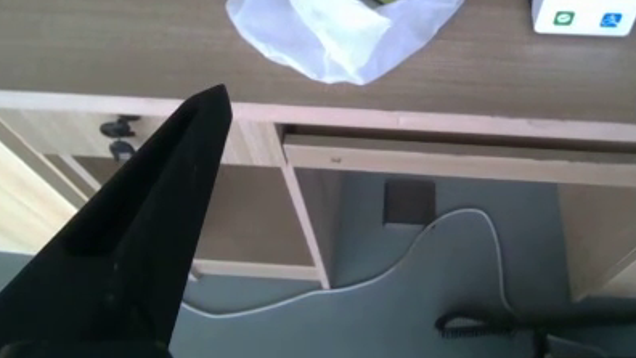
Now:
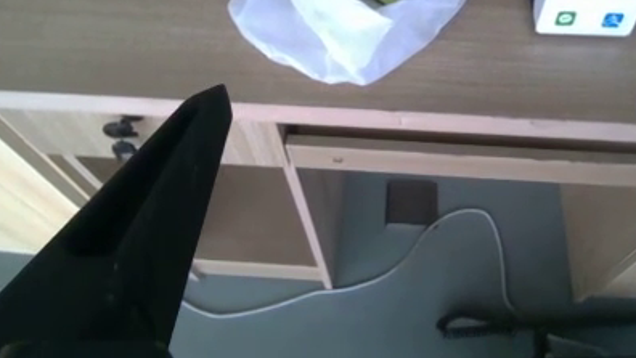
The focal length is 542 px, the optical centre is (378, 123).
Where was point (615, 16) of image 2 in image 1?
[614, 16]
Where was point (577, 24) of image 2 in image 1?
[575, 24]
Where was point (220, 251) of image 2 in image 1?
[218, 251]
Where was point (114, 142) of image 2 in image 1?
[112, 141]
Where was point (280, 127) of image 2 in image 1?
[278, 127]
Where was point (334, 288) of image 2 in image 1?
[332, 288]
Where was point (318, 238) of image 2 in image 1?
[316, 238]
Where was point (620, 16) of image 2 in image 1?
[619, 16]
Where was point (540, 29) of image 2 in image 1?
[538, 29]
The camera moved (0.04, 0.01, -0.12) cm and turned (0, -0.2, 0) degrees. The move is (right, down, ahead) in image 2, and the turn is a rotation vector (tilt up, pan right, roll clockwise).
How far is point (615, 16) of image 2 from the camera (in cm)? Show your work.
In image 1: (614, 16)
Lens distortion: small
Without the rotation = (614, 16) rotated by (0, 0.2, 0) degrees = (616, 16)
Shift in x = 616 - 615 = 1 px, too small to triangulate
Estimated depth: about 48.7 cm
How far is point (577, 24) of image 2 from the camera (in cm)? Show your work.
In image 1: (575, 24)
Lens distortion: small
Without the rotation = (575, 24) rotated by (0, 0.2, 0) degrees = (577, 24)
Shift in x = 577 - 577 = 0 px, too small to triangulate
Estimated depth: about 49.4 cm
